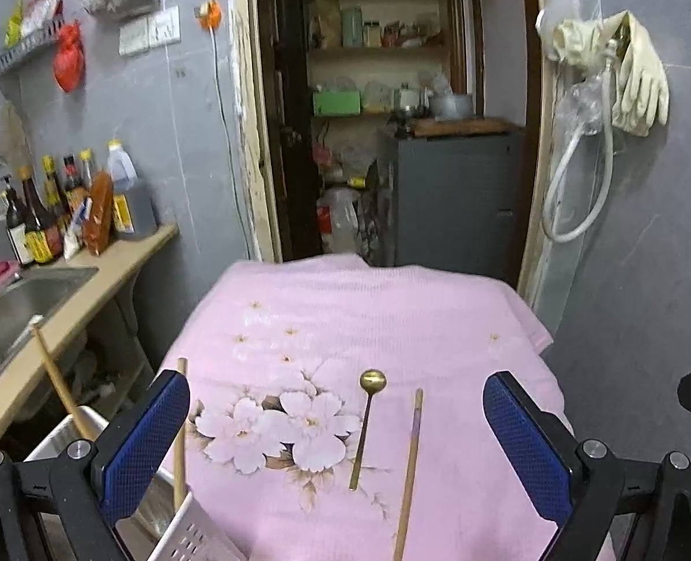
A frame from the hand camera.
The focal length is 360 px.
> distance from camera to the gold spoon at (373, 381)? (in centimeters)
About 37.9 centimeters.
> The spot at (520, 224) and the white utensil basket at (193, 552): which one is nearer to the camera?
The white utensil basket at (193, 552) is closer to the camera.
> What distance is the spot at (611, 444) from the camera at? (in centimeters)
Estimated at 58.9 centimeters.
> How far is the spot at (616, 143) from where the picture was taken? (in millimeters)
About 548 millimeters.
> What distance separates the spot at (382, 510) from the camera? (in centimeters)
Depth: 25.7 centimeters.
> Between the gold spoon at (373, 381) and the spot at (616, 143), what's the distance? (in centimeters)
That's roughly 69.9 centimeters.
